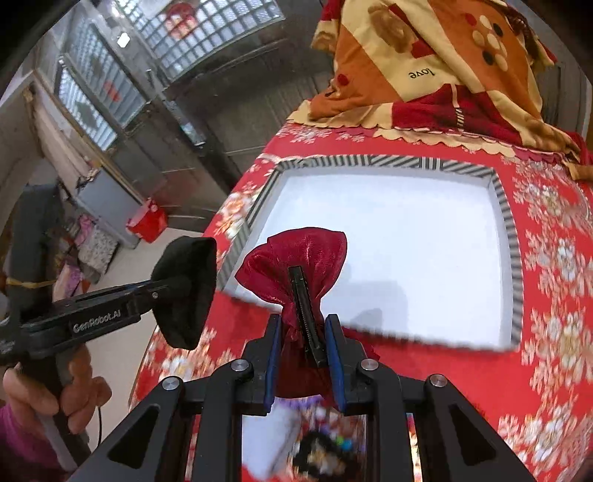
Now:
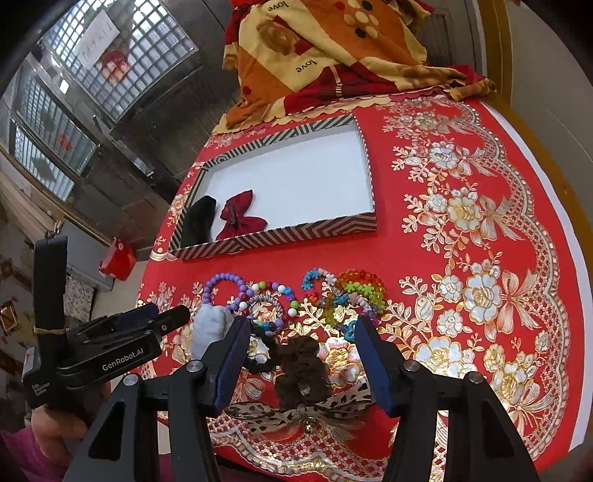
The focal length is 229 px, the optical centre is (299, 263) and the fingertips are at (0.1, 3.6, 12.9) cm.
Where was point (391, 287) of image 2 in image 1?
[491, 426]
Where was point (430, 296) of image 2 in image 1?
[516, 437]
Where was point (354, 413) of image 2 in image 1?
out of view
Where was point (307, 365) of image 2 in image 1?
out of view
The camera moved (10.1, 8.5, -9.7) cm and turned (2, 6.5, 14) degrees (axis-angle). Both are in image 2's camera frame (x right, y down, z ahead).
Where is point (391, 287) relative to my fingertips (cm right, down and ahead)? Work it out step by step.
In image 1: (491, 426)
Lens distortion: too large to triangulate
Depth by eye ≈ 22.5 cm
Right of the camera ≈ 9.7 cm
Down from the camera ≈ 2.6 cm
Offset = (right, down, depth) - fingertips = (9.7, 2.6, 22.5) - (0.1, 3.6, 12.9) = (9.6, -1.0, 9.6) cm
Between the fingers? no
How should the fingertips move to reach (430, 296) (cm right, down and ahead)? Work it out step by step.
In image 1: (516, 437)
Lens distortion: too large to triangulate
Depth by eye ≈ 20.4 cm
Right of the camera ≈ 13.4 cm
Down from the camera ≈ 3.4 cm
Offset = (right, down, depth) - fingertips = (13.4, 3.4, 20.4) - (0.1, 3.6, 12.9) = (13.3, -0.2, 7.5) cm
Between the fingers? no
